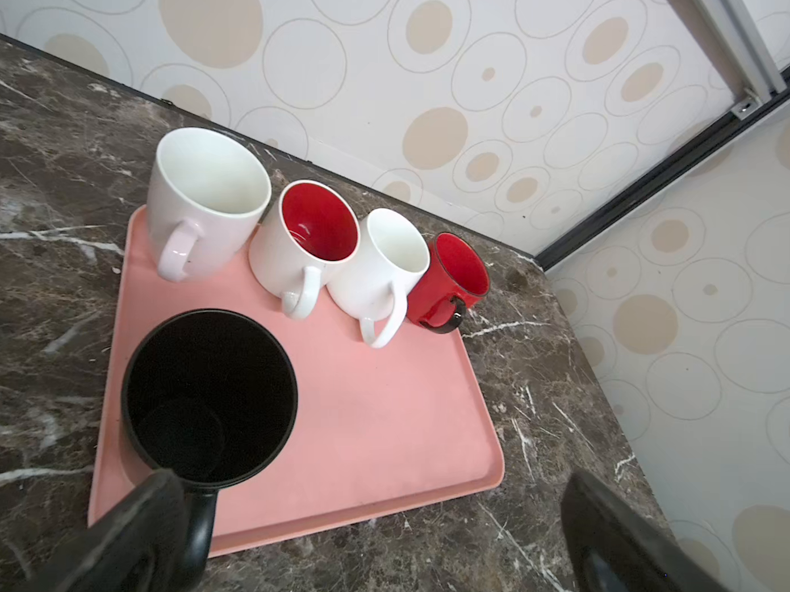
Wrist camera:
### Leaving out the nearer of the black mug near (210, 392) and the handle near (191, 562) to the camera, is the black mug near (210, 392) the one left?
yes

### If the camera wanted to lean toward the white-based mug near (210, 190), which way would it lean, right or left?
left

### If the handle were put where the white-based mug near (210, 190) is and the white-based mug near (210, 190) where the handle is, would the white-based mug near (210, 190) be moving toward the camera?
yes

### On the horizontal interval spanning the centers of the red mug near (452, 285) and the handle, which end, right or left, is the red mug near (452, 285) at?
right

### Moving leftward in the image from the white-based mug near (210, 190), is the gripper heading away from or toward the red mug near (452, 285)?
away from

